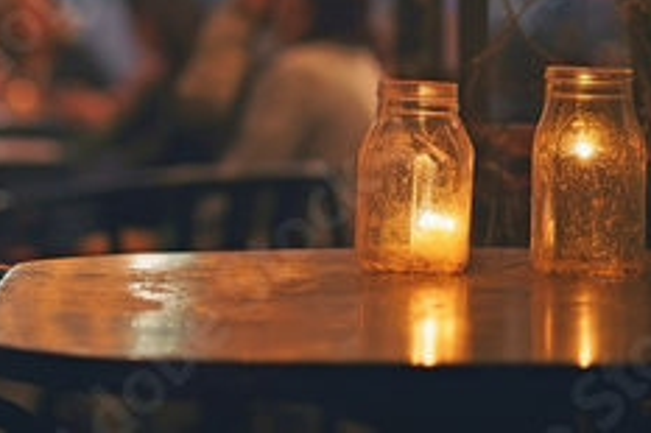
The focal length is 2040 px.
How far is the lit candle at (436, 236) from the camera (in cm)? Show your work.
Edges: (410, 239), (469, 239)
Actual size ~ 8.4 cm
Size in the image = 469 - 410 = 59 px
Depth = focal length * actual size / size in the image = 2040 * 8.4 / 59 = 290.4 cm
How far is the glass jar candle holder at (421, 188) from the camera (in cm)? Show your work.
Edges: (419, 80), (410, 274)
Actual size ~ 27.7 cm
Size in the image = sqrt((419 - 410)**2 + (274 - 80)**2) = 194 px
Depth = focal length * actual size / size in the image = 2040 * 27.7 / 194 = 291.3 cm
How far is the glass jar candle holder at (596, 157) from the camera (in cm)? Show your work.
Edges: (592, 66), (588, 274)
Actual size ~ 29.7 cm
Size in the image = sqrt((592 - 588)**2 + (274 - 66)**2) = 208 px
Depth = focal length * actual size / size in the image = 2040 * 29.7 / 208 = 291.3 cm
